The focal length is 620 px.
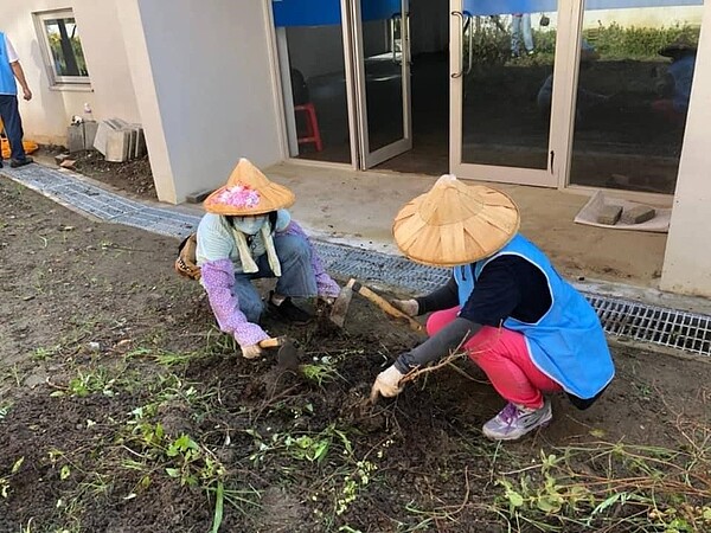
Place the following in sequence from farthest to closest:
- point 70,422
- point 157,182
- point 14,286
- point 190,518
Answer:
1. point 157,182
2. point 14,286
3. point 70,422
4. point 190,518

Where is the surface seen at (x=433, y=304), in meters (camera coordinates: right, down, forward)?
(0.29, 0.14, 2.32)

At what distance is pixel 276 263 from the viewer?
267 cm

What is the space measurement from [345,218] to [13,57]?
414 centimetres

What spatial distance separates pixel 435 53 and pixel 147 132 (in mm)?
7734

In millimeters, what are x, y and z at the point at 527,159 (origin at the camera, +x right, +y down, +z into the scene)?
(1248, -776, 4480)

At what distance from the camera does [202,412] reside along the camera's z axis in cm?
226

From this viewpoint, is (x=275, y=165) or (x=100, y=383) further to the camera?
(x=275, y=165)

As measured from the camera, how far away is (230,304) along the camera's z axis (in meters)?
2.49

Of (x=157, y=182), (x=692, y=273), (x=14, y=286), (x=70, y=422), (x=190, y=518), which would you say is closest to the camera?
(x=190, y=518)

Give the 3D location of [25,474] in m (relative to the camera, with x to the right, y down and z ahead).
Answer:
(-1.08, 0.68, 2.02)

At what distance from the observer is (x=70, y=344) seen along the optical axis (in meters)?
2.87

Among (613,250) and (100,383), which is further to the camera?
(613,250)

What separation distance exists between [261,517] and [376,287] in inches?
61.2

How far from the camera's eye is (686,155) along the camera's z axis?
278 cm

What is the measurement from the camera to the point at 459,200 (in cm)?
189

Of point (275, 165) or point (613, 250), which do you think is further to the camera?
point (275, 165)

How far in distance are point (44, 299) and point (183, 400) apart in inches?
59.1

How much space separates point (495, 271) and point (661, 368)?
3.48 ft

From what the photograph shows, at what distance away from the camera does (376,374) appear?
94.5 inches

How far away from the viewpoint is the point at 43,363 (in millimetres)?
2736

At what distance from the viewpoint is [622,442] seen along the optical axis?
209cm

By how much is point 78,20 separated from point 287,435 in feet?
18.3
